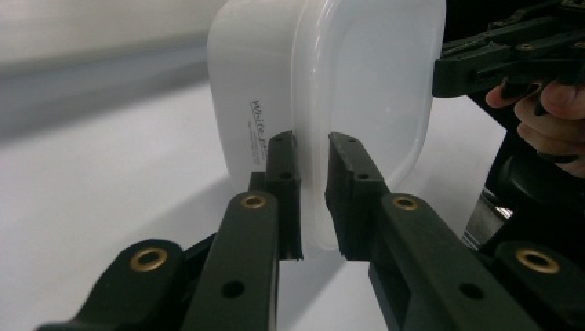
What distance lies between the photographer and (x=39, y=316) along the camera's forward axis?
0.448 ft

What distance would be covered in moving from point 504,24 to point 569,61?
5.7 cm

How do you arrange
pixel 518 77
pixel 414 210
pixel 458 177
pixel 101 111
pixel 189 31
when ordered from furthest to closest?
pixel 458 177, pixel 189 31, pixel 101 111, pixel 518 77, pixel 414 210

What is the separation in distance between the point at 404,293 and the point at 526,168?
14.83 inches

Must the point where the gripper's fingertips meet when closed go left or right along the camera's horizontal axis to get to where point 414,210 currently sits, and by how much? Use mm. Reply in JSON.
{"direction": "right", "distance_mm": 19}

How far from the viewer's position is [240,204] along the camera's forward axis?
73 mm

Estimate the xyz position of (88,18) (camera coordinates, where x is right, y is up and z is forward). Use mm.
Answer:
(-156, 113, 228)

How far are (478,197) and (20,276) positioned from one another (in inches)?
16.18

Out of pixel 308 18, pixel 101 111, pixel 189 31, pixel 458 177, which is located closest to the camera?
pixel 308 18

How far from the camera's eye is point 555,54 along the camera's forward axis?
162 millimetres

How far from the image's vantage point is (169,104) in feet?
0.77

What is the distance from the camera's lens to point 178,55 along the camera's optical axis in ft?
0.88

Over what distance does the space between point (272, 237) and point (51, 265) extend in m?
0.15

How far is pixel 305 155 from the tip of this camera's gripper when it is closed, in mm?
8

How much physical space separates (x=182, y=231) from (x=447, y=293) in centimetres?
16.6

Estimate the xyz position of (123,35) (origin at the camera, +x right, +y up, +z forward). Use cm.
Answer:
(-13.3, 10.3, 23.3)

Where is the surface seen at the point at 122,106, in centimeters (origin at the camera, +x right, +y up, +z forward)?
(-12.3, 4.3, 21.5)

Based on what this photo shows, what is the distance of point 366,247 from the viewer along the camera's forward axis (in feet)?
0.29

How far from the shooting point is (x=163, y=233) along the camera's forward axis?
179 mm

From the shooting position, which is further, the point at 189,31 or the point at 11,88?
the point at 189,31

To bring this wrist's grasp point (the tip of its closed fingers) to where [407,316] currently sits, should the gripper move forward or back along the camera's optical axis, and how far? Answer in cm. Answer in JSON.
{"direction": "back", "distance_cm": 5.1}

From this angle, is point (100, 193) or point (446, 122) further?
point (446, 122)

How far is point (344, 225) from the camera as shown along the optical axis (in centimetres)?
8.6

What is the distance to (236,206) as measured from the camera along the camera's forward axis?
0.238 feet

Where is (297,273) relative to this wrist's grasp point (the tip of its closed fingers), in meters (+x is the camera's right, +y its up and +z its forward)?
(-0.007, -0.071, 0.090)

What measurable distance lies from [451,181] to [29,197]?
377 mm

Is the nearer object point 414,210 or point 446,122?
point 414,210
